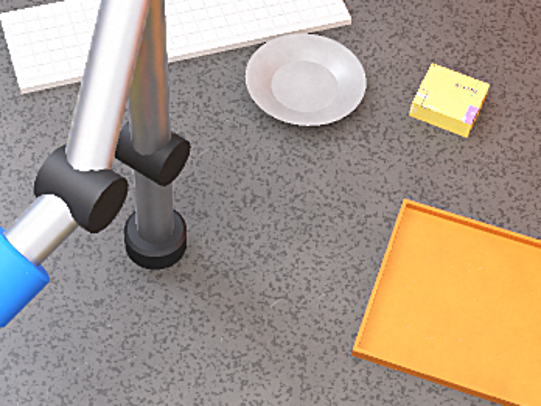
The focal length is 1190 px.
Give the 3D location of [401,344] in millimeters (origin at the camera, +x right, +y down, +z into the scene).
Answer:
(141, 152, 1286)

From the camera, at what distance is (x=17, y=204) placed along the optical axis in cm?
136.5

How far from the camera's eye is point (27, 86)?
57.08 inches

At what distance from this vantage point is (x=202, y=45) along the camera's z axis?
1.502 meters

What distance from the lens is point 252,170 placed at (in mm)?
1412

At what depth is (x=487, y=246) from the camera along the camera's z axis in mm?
1365

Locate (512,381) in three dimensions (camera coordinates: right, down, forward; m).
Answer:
(0.256, 0.189, 1.268)

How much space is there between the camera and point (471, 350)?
1.287 meters

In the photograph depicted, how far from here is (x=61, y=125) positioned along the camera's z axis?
1.435 meters

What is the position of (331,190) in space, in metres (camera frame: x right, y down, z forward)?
(0.072, -0.015, 1.402)

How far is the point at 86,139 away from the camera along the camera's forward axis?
961 millimetres

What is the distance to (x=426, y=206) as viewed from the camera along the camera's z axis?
1.382 meters
